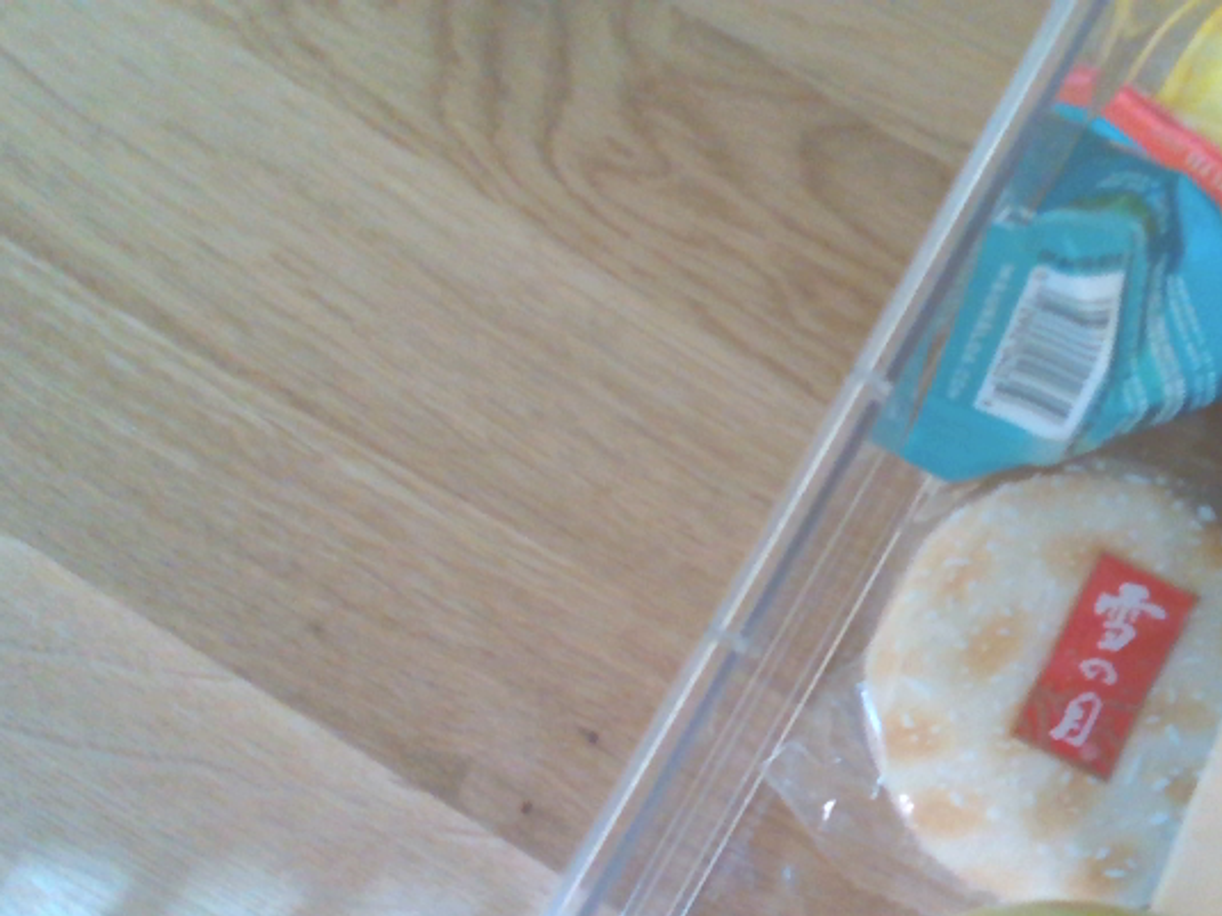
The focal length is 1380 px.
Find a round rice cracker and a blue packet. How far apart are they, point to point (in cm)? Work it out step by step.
Round rice cracker: pixel (1063, 679), depth ≈ 22.7 cm
Blue packet: pixel (1097, 320), depth ≈ 19.2 cm
Offset in the image plane ≈ 5.3 cm
Depth offset = 22.7 − 19.2 = 3.5 cm
Straight-line distance = √(offset in the image plane² + depth offset²) = √(5.3² + 3.5²) = 6.4 cm
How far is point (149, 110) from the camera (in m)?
0.26
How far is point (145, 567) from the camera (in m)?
0.26
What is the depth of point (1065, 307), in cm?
19.1
